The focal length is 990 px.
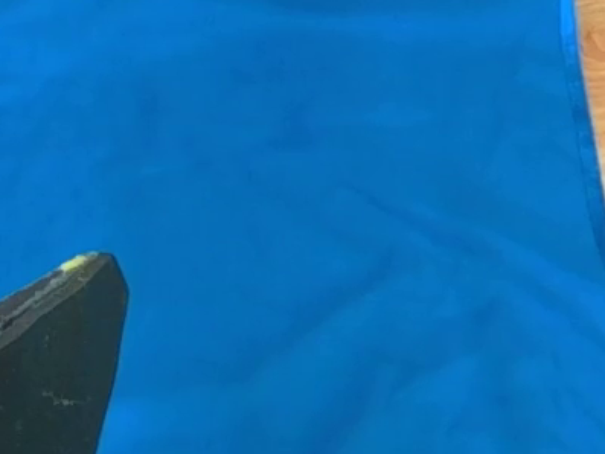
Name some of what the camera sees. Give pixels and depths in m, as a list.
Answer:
- napkin (101, 125): 0.455 m

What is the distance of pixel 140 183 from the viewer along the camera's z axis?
0.447 metres

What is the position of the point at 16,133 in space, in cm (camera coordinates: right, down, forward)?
(-12.5, -4.2, 45.0)

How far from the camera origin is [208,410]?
41.7 centimetres

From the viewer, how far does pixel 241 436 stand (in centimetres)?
41.4

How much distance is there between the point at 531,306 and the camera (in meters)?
0.443

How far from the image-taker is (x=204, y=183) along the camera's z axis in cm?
44.9

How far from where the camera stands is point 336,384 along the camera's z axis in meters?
0.425

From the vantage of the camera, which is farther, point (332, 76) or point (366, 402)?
point (332, 76)

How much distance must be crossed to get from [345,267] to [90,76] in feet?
0.480

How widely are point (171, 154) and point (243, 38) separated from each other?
0.224 feet

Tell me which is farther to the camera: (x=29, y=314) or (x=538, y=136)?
(x=538, y=136)

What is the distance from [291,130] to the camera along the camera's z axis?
18.14 inches

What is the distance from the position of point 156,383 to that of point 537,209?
0.188 meters

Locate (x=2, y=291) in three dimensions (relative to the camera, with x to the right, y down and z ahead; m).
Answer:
(-0.123, 0.026, 0.426)

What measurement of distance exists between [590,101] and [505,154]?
5.7cm

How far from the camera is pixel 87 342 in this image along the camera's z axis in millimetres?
138
